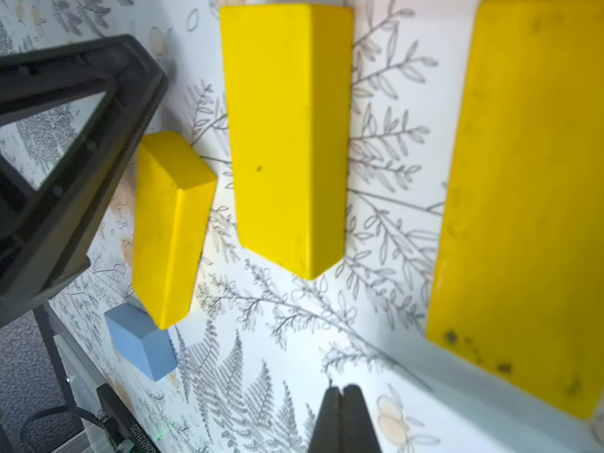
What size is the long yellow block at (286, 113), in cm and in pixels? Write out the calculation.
Actual size ~ 5.6 cm
Opposite edges: (286, 4), (286, 268)
Size in pixels = 268 - 4 = 264 px
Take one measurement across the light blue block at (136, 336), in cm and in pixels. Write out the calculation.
Actual size ~ 5.7 cm
Opposite edges: (108, 310), (172, 370)
Size in pixels = sqrt((172 - 108)**2 + (370 - 310)**2) = 88 px
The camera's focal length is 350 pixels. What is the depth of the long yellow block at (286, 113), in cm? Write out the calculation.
Depth = focal length * actual size / size in pixels = 350 * 5.6 / 264 = 7.4 cm
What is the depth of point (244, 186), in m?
0.091
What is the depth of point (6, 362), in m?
0.477
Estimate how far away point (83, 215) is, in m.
0.115
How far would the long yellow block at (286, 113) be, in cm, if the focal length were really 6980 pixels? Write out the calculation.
Depth = focal length * actual size / size in pixels = 6980 * 5.6 / 264 = 148.1 cm
